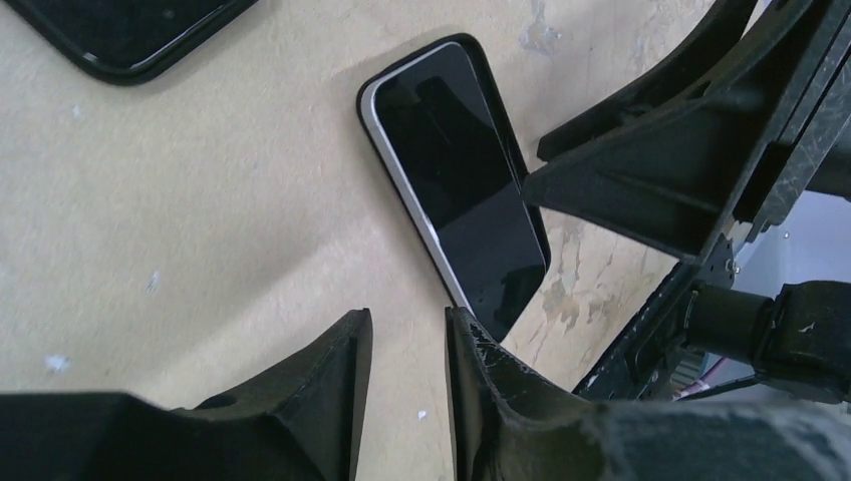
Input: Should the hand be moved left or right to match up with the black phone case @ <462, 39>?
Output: Right, I think.
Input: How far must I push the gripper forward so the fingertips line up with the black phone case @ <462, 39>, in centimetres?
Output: Approximately 12.9 centimetres.
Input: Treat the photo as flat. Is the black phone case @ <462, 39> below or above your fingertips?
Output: The black phone case @ <462, 39> appears above the fingertips in the photo.
